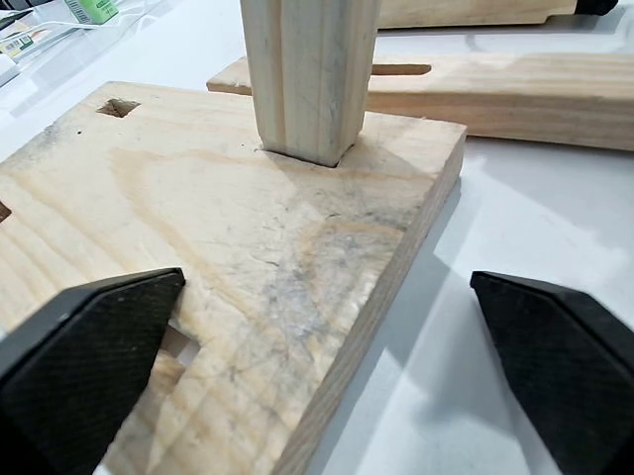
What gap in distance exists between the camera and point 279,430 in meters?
0.072

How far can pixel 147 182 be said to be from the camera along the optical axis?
0.118m

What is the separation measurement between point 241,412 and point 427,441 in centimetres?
5.0

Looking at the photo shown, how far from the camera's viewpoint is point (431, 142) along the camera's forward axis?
104 mm

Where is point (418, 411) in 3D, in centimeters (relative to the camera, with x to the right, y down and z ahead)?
(2.7, 4.3, 8.5)

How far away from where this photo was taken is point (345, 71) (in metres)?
0.095

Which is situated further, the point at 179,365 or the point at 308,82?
the point at 308,82

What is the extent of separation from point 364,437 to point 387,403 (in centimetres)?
1.1

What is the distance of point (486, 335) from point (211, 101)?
155 millimetres

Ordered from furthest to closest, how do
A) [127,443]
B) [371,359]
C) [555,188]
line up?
[555,188] > [371,359] > [127,443]

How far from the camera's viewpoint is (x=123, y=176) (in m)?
0.123

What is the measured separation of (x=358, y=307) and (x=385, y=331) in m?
0.030

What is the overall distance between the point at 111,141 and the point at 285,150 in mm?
86

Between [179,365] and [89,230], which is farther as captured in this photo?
[89,230]

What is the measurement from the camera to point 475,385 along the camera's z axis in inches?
3.39

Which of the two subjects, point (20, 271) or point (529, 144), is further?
point (529, 144)

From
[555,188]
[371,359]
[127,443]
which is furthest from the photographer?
[555,188]

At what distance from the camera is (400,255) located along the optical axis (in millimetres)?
88

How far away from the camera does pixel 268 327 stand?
7.7cm

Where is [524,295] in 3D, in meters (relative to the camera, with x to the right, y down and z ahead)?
(0.049, 0.009, 0.073)

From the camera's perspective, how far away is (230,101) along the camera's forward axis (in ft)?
0.472

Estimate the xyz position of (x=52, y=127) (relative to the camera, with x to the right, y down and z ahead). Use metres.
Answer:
(-0.144, -0.070, 0.158)

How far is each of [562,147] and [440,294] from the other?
9.2cm
